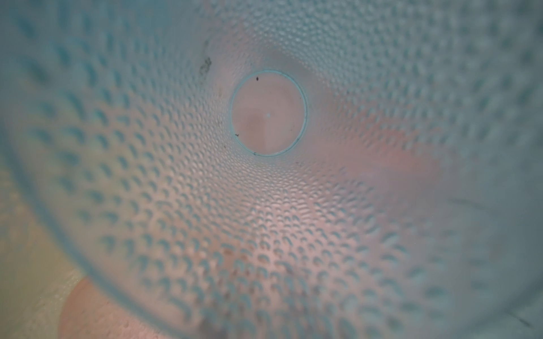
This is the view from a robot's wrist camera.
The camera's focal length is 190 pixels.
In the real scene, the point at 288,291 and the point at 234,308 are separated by 1.7cm, point to point.
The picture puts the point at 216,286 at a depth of 3.3cm.
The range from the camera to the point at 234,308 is 3.0cm.
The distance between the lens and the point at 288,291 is 4.2cm.
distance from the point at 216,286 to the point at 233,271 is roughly 1.1cm
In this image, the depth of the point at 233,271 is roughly 4.3cm.
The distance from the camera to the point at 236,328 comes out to 2.9cm.
